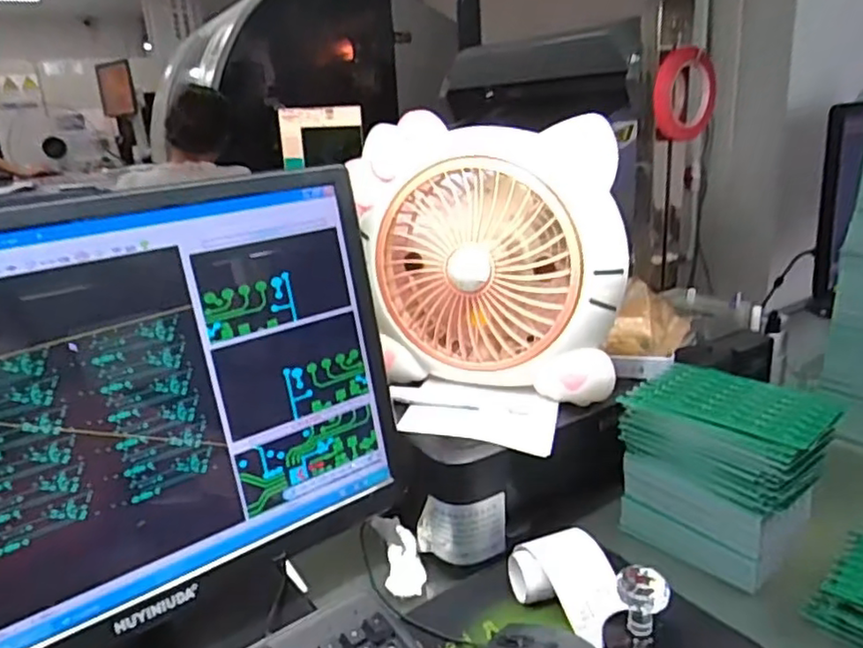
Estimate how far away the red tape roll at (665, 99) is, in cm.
82.6
